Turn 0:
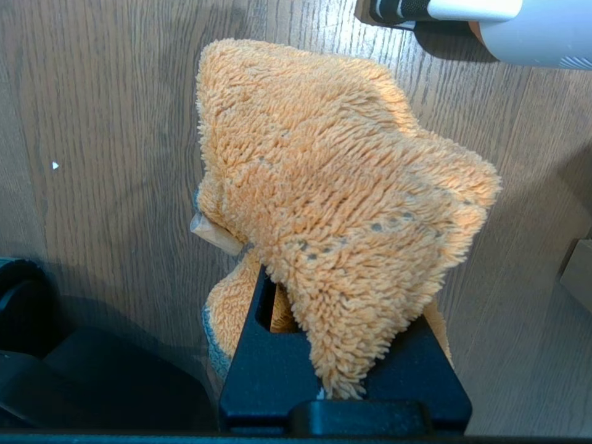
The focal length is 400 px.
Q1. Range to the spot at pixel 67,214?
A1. 44.0 cm

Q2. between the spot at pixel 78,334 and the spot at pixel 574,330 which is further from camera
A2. the spot at pixel 574,330

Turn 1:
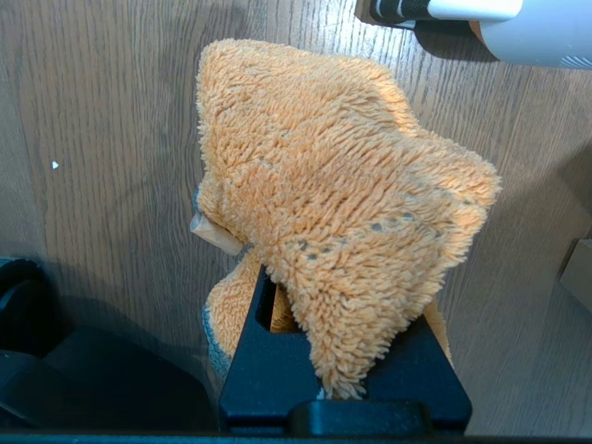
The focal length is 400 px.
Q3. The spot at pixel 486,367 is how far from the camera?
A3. 54.0 cm

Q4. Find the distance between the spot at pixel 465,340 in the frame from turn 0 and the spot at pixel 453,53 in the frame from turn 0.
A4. 35.3 cm

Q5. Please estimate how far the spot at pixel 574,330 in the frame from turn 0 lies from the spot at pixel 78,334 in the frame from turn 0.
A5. 61.5 cm

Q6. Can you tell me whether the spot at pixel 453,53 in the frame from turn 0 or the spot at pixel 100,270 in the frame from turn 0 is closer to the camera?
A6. the spot at pixel 453,53 in the frame from turn 0

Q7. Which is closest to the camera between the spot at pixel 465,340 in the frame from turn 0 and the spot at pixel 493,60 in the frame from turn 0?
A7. the spot at pixel 493,60 in the frame from turn 0

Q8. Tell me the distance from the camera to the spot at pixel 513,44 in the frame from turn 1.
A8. 24.9 cm

